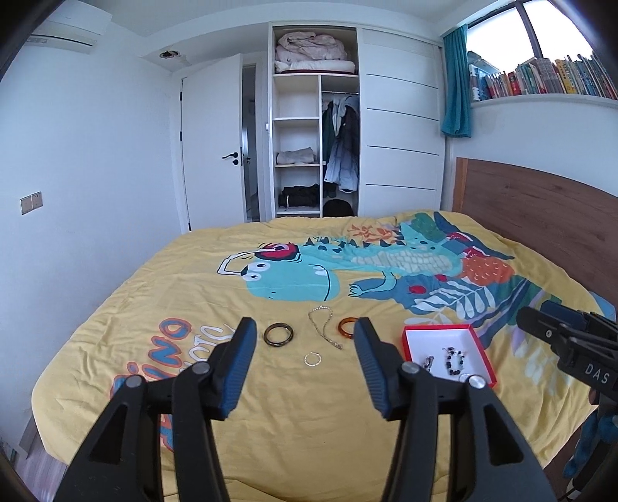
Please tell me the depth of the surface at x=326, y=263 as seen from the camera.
Roughly 36.9 inches.
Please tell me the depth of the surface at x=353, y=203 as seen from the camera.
Roughly 80.7 inches.
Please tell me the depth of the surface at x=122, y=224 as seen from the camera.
Roughly 58.3 inches.
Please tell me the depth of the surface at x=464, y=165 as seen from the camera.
Roughly 50.9 inches.
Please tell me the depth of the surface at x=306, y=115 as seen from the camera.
Roughly 74.5 inches.
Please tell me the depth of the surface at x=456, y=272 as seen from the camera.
Roughly 32.2 inches.
